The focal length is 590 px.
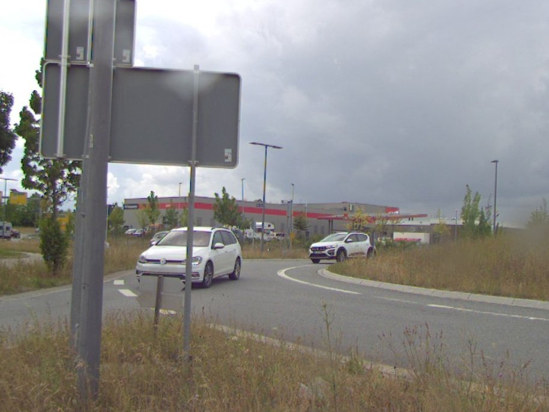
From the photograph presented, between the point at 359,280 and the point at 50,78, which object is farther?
the point at 359,280

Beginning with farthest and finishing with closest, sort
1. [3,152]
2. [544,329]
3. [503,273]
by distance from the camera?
[3,152] → [503,273] → [544,329]

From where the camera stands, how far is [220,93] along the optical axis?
5777 mm

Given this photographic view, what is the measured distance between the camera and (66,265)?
16.7 feet

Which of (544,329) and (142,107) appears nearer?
(142,107)

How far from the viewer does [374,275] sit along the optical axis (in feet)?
50.9

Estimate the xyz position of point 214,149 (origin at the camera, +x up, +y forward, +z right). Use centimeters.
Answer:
(52, 574, -60)

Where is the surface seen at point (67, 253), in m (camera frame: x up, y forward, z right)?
(-0.40, 5.09, -1.81)

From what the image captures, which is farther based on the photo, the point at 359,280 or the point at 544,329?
the point at 359,280

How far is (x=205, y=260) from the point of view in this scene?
14.5 metres

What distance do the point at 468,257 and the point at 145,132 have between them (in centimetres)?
1391

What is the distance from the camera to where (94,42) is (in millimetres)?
4123

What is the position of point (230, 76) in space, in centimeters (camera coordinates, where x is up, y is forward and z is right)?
(122, 586, -44)

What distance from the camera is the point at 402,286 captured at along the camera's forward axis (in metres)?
13.8

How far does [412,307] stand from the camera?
10304mm

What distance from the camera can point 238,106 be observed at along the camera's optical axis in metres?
5.65

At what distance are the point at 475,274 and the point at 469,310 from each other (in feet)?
12.6

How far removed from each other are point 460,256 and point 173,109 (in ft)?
43.4

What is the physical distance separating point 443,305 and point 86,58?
835cm

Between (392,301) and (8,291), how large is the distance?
7.46 m

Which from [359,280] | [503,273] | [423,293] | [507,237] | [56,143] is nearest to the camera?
[56,143]

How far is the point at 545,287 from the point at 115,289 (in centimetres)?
878

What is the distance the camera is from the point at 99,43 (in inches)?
162
